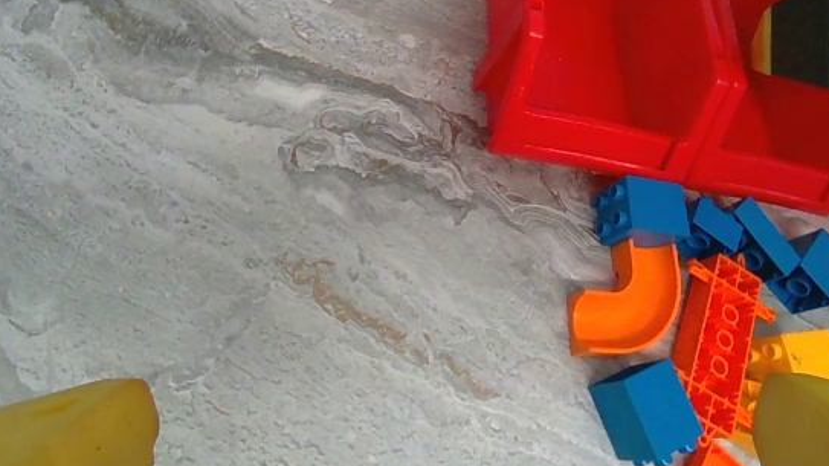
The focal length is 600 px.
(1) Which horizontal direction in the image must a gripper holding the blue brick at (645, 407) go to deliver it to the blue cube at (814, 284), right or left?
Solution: Right.
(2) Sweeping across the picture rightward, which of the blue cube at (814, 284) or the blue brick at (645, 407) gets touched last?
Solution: The blue cube.
